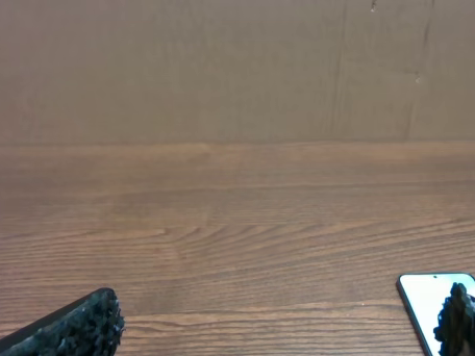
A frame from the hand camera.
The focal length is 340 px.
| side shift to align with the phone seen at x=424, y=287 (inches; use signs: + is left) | -5.1 |
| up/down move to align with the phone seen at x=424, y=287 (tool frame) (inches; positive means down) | 5.9 |
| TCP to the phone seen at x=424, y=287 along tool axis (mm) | 171 |
